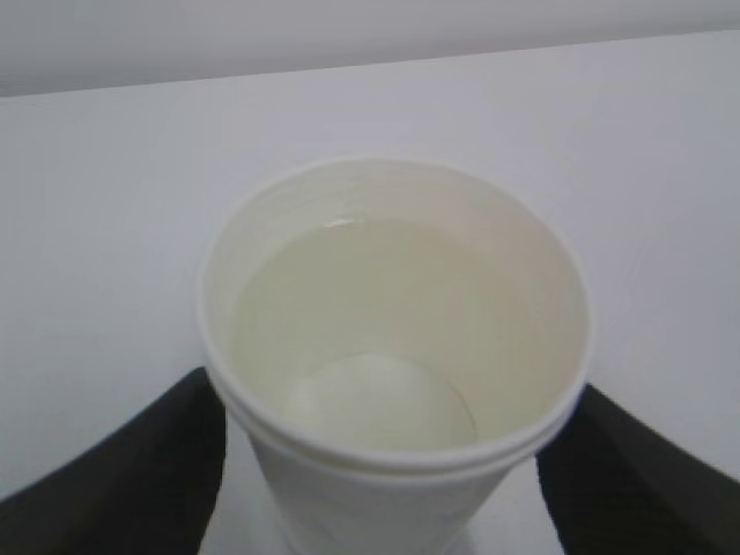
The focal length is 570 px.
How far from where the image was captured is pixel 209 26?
0.337 metres

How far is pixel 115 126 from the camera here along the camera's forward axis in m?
0.287

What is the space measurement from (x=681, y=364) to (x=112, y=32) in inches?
12.82

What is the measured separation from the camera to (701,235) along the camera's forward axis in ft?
0.818

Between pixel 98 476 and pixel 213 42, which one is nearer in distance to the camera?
pixel 98 476

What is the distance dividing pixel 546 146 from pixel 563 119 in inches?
1.33

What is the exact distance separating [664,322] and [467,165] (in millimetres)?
114

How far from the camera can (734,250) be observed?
0.243 m

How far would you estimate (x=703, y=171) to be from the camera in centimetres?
28.8

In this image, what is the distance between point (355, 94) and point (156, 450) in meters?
0.275

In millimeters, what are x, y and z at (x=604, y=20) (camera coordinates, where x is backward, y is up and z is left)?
(-418, 174, -170)

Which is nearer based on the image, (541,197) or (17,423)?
(17,423)

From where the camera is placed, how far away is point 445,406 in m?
0.169

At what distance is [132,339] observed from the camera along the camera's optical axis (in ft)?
0.622

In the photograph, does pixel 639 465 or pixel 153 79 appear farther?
pixel 153 79

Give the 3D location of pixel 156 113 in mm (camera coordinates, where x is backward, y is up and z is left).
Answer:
(-299, 76, 112)

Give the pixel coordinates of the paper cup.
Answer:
[393, 360]

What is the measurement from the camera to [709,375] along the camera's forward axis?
19.3cm
